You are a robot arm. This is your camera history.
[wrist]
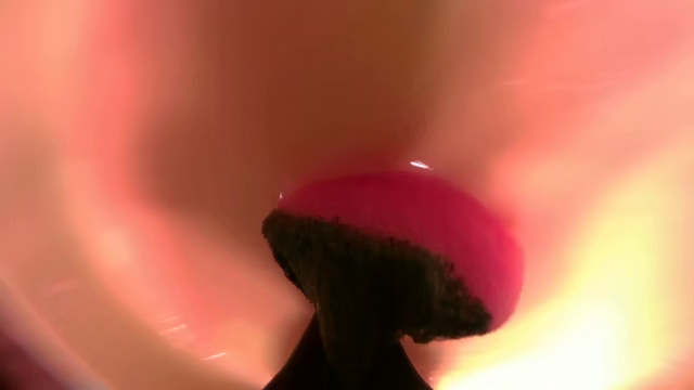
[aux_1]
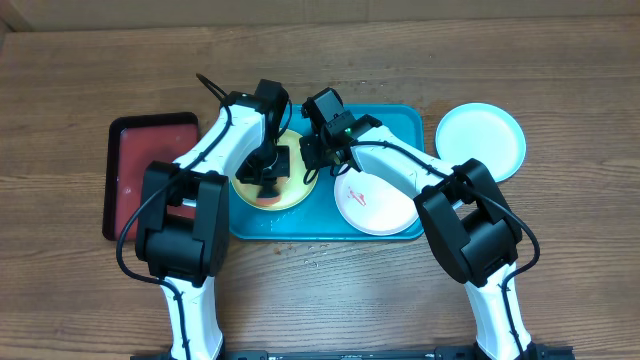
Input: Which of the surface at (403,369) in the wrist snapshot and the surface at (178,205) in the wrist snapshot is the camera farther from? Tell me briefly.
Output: That's the surface at (178,205) in the wrist snapshot.
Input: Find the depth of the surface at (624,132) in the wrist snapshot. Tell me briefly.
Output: 6.7 centimetres, roughly.
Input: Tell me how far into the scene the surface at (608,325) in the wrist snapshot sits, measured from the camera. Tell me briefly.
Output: The depth is 9.0 centimetres.
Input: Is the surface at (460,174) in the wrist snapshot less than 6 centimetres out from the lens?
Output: No
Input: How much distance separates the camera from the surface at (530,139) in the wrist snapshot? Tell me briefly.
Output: Estimated at 7.0 centimetres.
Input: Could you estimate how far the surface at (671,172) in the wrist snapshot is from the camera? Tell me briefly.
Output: The surface at (671,172) in the wrist snapshot sits about 7.0 centimetres away.
